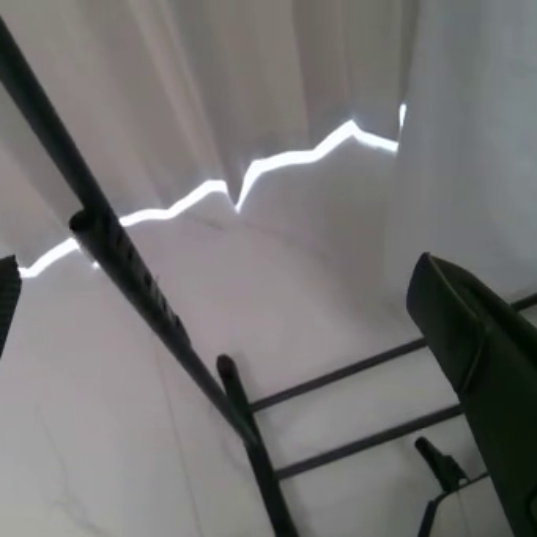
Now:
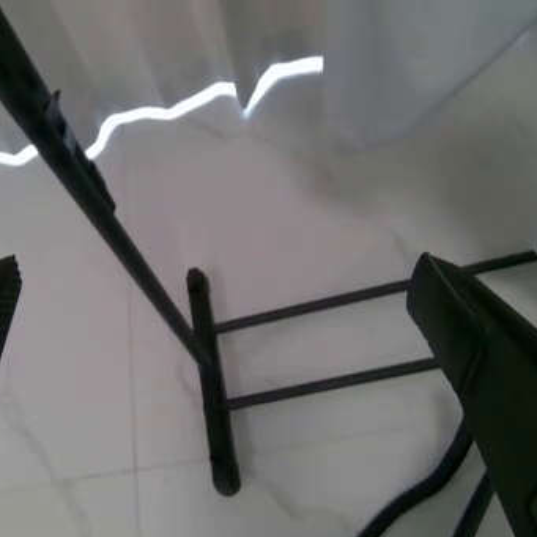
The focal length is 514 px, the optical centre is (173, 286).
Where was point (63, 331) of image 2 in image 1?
[110, 427]
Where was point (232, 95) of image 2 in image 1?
[222, 191]
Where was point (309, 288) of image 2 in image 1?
[326, 359]
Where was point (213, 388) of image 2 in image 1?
[261, 461]
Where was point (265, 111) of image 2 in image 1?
[254, 202]
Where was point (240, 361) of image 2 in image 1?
[279, 434]
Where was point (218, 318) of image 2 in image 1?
[251, 398]
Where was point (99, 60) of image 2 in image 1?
[104, 176]
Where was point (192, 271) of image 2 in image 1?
[221, 358]
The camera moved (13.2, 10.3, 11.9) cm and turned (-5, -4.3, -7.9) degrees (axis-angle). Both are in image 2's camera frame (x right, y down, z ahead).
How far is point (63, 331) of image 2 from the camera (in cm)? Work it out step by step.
Match in image 1: (110, 427)
Lens distortion: small
Without the rotation = (110, 427) rotated by (5, 4.3, 7.9) degrees = (134, 372)
Parallax in x = 134 - 63 = 71 px
Pixels from centre = 134 - 173 = -39 px
Depth = (focal length × move right - pixels from centre × move ahead) / parallax = (514 × 13.2 - (-39) × 11.9) / 71 = (6784.8 - (-464.1)) / 71 = 7248.9 / 71 = 102.1 cm
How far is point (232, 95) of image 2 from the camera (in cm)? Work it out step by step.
Match in image 1: (222, 191)
Lens distortion: small
Without the rotation = (222, 191) rotated by (5, 4.3, 7.9) degrees = (279, 153)
Parallax in y = 153 - 95 = 58 px
Pixels from centre = 153 - 286 = -133 px
Depth = (focal length × move down - pixels from centre × move ahead) / parallax = (514 × 10.3 - (-133) × 11.9) / 58 = (5294.2 - (-1582.7)) / 58 = 6876.9 / 58 = 118.6 cm
